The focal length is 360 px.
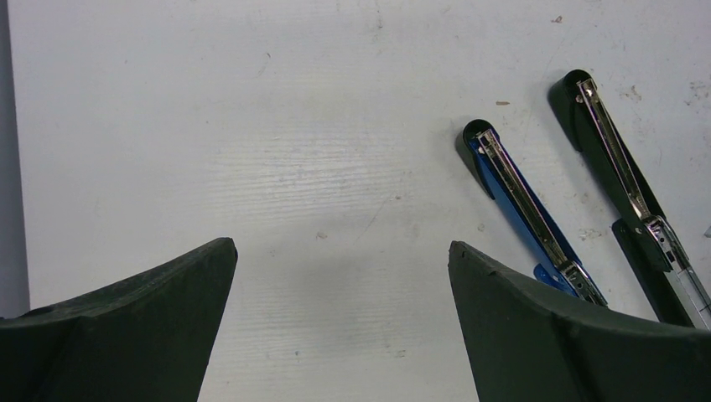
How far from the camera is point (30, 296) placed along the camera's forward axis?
0.914 ft

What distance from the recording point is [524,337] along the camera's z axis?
0.083 m

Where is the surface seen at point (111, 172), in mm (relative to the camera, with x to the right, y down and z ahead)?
(-191, -26, 285)

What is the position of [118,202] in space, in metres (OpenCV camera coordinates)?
(-0.186, -0.003, 0.285)

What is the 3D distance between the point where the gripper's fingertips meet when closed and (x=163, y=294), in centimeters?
7.1

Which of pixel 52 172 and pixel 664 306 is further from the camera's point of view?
pixel 664 306

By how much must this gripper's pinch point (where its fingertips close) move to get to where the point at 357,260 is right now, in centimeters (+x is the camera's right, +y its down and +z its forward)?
(0.9, 2.8, 15.3)

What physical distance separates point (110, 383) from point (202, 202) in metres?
0.232

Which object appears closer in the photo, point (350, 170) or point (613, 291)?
point (350, 170)

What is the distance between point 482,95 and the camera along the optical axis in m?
0.314

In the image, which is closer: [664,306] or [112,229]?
[112,229]

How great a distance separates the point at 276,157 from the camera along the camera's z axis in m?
0.297

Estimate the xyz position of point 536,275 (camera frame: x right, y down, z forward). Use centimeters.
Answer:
(16.0, 6.1, 31.5)

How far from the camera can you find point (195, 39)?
29.2 centimetres

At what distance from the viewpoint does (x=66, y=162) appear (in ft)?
0.925

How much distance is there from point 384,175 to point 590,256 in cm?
20.0

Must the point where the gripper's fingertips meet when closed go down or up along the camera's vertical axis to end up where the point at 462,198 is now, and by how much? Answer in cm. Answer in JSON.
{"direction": "up", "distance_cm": 2.3}

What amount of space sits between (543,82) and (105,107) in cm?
36.9

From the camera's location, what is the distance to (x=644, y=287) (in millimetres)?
323

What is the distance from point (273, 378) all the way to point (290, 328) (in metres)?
0.043

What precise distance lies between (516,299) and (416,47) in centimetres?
27.2

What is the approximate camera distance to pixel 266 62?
0.297m

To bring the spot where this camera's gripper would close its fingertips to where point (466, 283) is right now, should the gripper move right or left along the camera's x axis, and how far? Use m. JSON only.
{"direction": "right", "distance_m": 0.045}

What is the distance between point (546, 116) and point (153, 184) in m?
0.337

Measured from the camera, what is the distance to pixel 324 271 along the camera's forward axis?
0.300m
